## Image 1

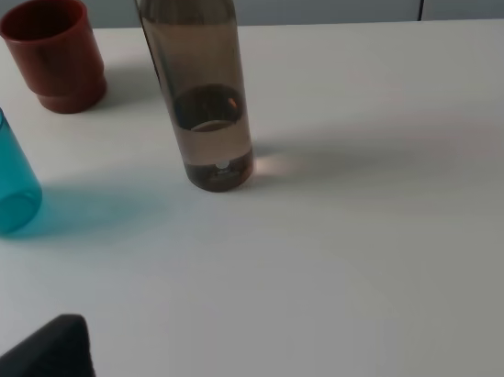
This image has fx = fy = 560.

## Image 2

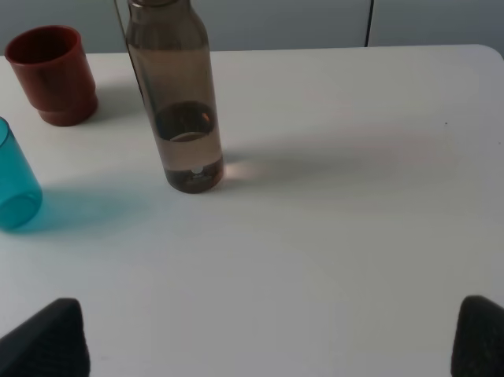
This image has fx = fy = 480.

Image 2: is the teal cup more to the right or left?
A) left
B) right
A
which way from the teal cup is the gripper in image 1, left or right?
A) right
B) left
A
